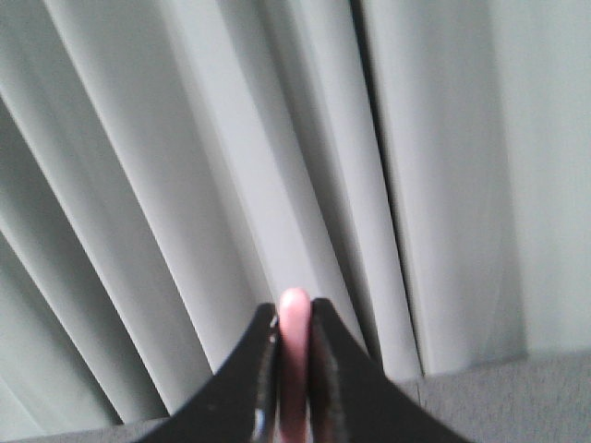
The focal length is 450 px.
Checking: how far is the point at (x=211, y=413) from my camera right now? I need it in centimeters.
6.7cm

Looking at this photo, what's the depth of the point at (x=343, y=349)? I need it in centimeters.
8.7cm

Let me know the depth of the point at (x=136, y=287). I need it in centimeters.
53.4cm

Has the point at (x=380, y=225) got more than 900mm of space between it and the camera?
no

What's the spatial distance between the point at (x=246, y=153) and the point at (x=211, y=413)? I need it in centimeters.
38.5cm

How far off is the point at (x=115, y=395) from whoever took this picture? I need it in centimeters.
58.2cm

